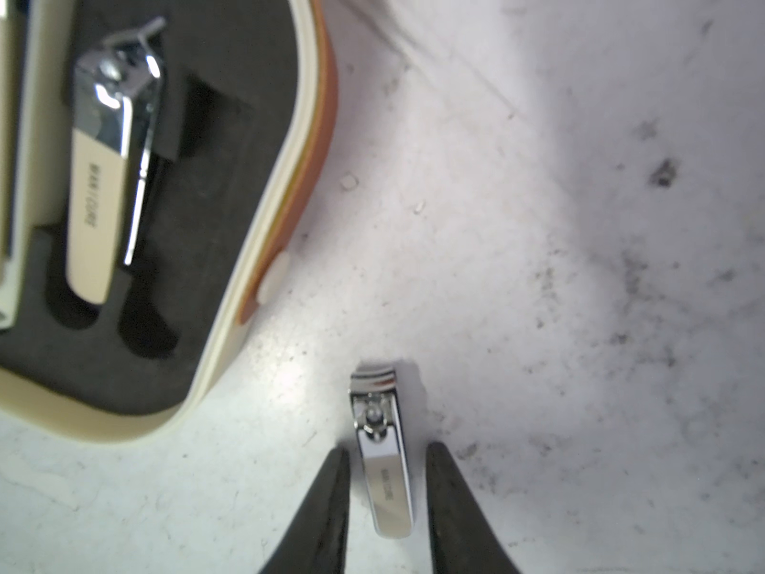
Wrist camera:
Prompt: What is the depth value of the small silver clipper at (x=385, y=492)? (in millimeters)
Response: 93 millimeters

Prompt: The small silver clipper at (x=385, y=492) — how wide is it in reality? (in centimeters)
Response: 1.2 centimeters

